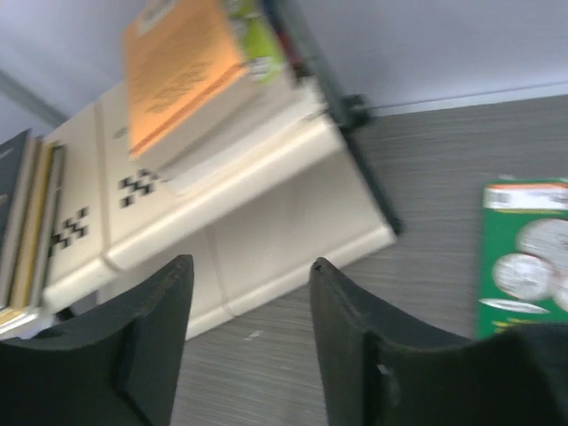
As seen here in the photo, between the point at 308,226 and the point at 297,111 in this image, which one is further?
the point at 308,226

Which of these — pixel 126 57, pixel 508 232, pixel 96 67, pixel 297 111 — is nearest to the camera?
pixel 297 111

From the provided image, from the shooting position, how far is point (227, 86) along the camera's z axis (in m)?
0.25

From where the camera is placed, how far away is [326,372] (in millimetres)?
120

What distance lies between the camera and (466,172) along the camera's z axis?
47.1 cm

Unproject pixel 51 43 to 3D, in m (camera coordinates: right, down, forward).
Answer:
(-0.369, -0.270, 0.582)

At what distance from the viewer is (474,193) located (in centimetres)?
45.6

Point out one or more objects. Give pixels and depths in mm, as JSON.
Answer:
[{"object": "green book", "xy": [559, 257], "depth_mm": 374}]

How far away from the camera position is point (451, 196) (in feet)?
1.53

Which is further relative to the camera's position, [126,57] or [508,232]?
[508,232]

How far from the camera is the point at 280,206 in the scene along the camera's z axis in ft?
1.75

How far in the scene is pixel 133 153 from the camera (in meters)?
0.27

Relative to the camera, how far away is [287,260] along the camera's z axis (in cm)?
49.1

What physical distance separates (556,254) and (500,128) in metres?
0.17

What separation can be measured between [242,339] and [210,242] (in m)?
0.15

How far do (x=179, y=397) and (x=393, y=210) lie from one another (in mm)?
374

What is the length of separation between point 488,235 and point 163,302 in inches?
15.43

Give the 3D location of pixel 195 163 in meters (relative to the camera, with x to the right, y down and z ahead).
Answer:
(-0.070, -0.039, 0.300)
